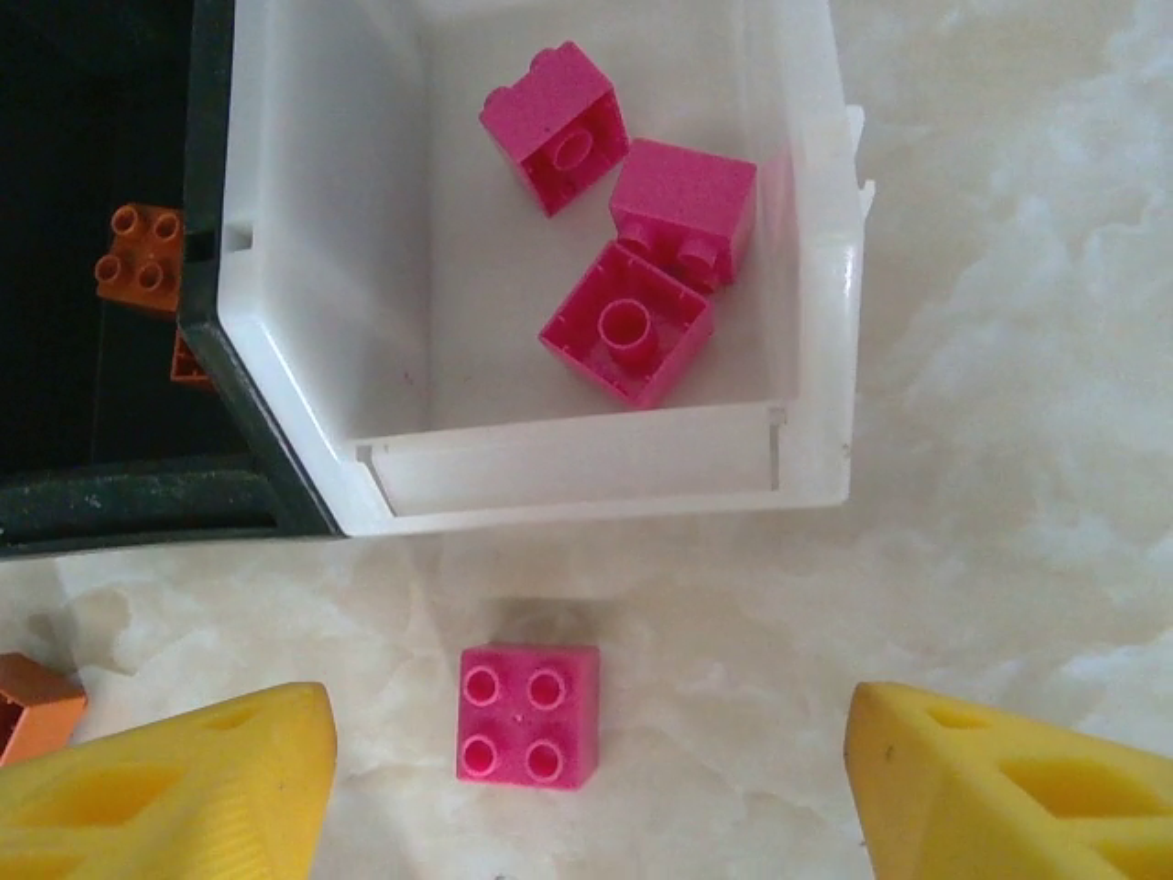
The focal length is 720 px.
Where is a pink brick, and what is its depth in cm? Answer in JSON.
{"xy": [629, 329], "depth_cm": 18.6}
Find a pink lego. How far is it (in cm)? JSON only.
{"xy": [556, 123], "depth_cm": 18.5}
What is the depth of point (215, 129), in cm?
15.0
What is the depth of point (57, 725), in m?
0.212
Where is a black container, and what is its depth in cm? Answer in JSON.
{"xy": [156, 136], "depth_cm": 25.3}
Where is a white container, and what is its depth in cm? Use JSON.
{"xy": [393, 270], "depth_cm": 19.5}
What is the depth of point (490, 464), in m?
0.162
